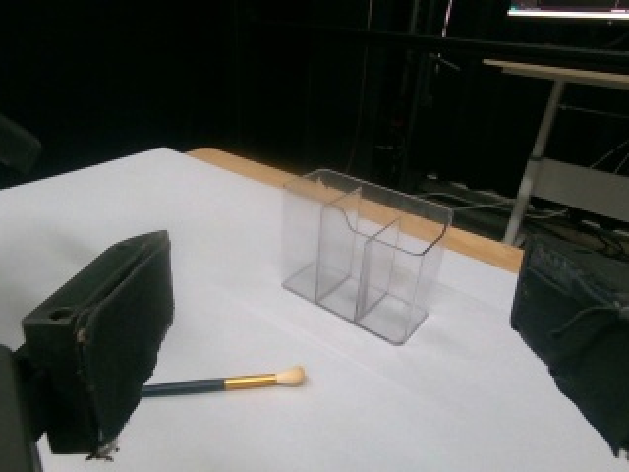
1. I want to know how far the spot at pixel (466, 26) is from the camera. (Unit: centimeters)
178.1 cm.
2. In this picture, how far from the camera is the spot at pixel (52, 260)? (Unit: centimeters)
41.4 cm.
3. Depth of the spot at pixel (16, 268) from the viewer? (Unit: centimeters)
39.7 cm.
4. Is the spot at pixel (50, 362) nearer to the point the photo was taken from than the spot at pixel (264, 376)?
Yes.
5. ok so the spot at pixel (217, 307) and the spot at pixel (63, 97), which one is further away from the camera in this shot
The spot at pixel (63, 97).
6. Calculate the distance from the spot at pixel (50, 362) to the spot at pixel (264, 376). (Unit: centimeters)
24.7 cm.
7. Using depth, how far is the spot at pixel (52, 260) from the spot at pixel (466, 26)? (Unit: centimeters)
186.0 cm.
